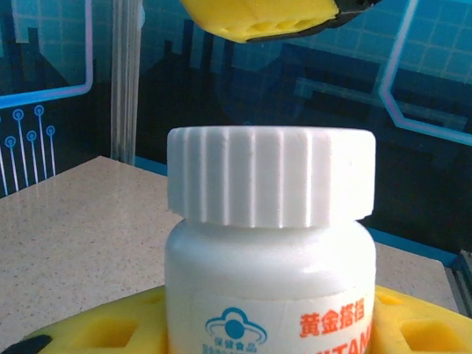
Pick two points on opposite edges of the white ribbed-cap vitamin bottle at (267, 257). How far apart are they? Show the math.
Real size ~ 3.9 cm
Edges: (165, 257), (375, 257)
Size in the image = 375 - 165 = 210 px
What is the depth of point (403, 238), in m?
0.665
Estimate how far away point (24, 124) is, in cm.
53.3
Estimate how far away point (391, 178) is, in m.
0.633
